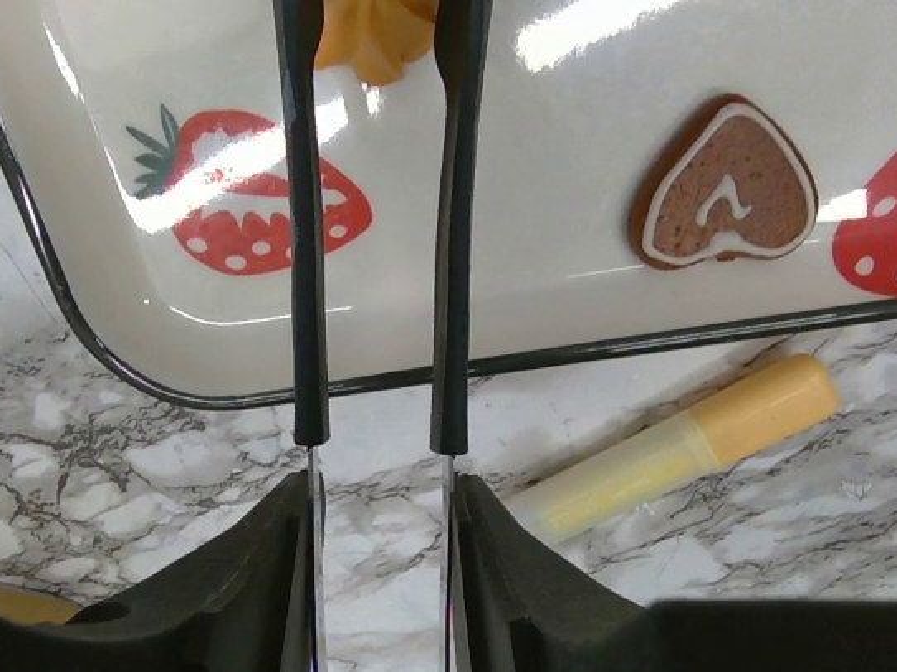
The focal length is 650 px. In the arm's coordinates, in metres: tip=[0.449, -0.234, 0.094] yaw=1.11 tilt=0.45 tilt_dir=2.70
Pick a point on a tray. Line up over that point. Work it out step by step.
Tray: pixel (133, 111)
Going straight down, the gripper lands at: (395, 392)
Gap right in the picture ≈ -0.071 m
Gap up in the picture ≈ 0.078 m
Picture right, in the arm's axes = (cos(yaw), sin(yaw)) = (cos(1.11), sin(1.11)) = (0.445, 0.896)
Picture up, in the arm's axes = (-sin(yaw), cos(yaw)) = (-0.896, 0.445)
Move = gap right × picture right + gap up × picture up = -0.071 × (0.445, 0.896) + 0.078 × (-0.896, 0.445) = (-0.101, -0.029) m
Target = tip + move = (0.449, -0.234) + (-0.101, -0.029) = (0.348, -0.263) m
Length of the move = √((-0.101)² + (-0.029)²) = 0.105 m
Already lined up (within 0.02 m)? 0.105 ≥ 0.02, so no
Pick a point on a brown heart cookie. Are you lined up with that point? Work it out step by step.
Brown heart cookie: pixel (729, 194)
Going straight down, the gripper lands at: (395, 392)
Gap right in the picture ≈ 0.091 m
Gap up in the picture ≈ 0.059 m
Picture right, in the arm's axes = (cos(yaw), sin(yaw)) = (cos(1.11), sin(1.11)) = (0.445, 0.896)
Picture up, in the arm's axes = (-sin(yaw), cos(yaw)) = (-0.896, 0.445)
Move = gap right × picture right + gap up × picture up = 0.091 × (0.445, 0.896) + 0.059 × (-0.896, 0.445) = (-0.012, 0.108) m
Target = tip + move = (0.449, -0.234) + (-0.012, 0.108) = (0.437, -0.126) m
Length of the move = √((-0.012)² + 0.108²) = 0.109 m
Lined up (within 0.02 m)? 0.109 ≥ 0.02, so no
